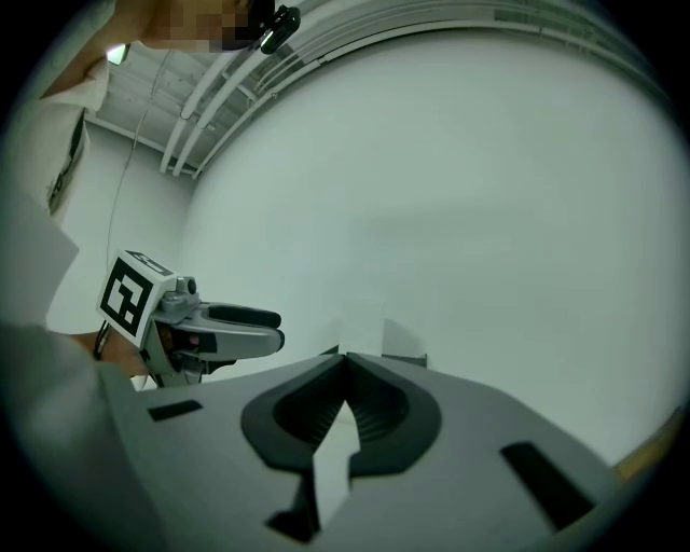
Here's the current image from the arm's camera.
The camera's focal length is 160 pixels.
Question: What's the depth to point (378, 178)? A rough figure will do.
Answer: 34 cm.

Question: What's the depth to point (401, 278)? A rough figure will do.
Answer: 29 cm.

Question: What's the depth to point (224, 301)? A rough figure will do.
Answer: 56 cm.

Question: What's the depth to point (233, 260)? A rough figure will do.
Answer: 57 cm.

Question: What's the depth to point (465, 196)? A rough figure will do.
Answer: 25 cm.

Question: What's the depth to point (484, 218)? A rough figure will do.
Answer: 23 cm.

